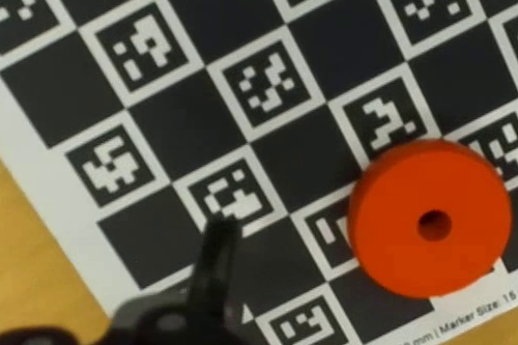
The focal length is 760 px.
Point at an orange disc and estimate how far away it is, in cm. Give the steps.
Location: (429, 206)
Edges: (355, 254), (500, 181)
Span in the image = sqrt((500 - 355)^2 + (254 - 181)^2) = 162 px
Real span: about 3.6 cm
Depth = focal length * real span / span in the image = 760 * 3.6 / 162 = 16.9 cm
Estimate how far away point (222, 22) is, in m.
0.16
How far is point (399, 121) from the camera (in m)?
0.17
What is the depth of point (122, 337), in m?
0.12
